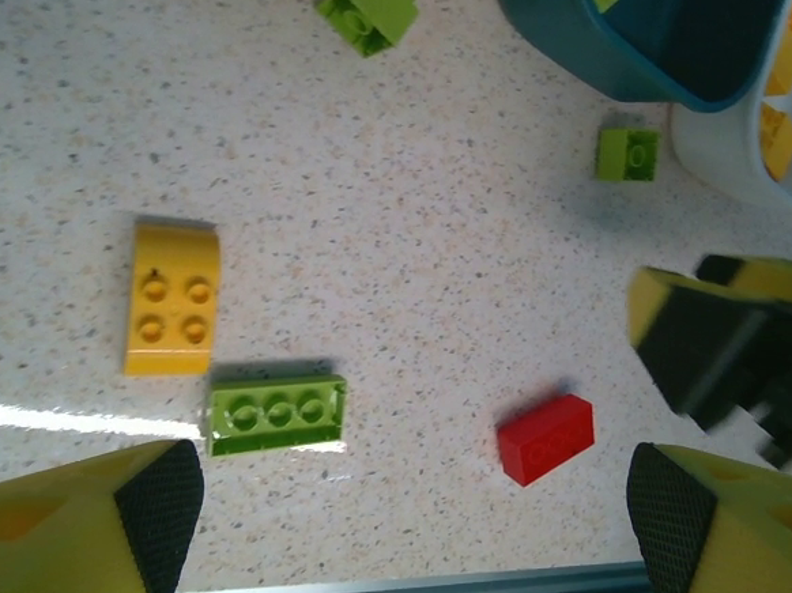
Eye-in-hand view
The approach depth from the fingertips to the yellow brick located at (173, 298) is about 10.9cm.
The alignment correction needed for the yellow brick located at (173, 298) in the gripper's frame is 9.4cm left and 2.8cm down.
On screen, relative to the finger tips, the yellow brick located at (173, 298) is higher.
